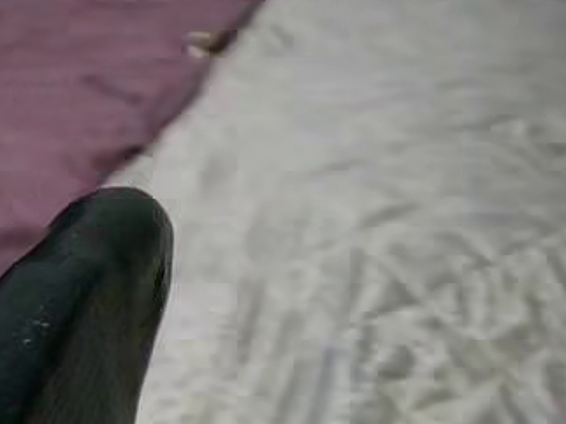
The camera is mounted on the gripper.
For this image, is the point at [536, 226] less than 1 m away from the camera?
yes
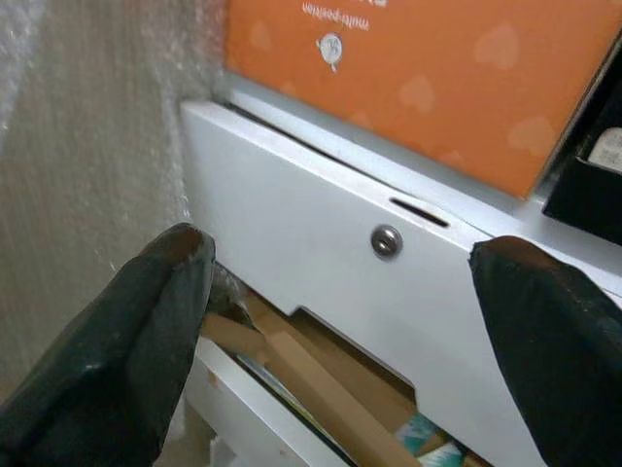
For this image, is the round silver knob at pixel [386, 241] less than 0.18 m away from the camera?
no
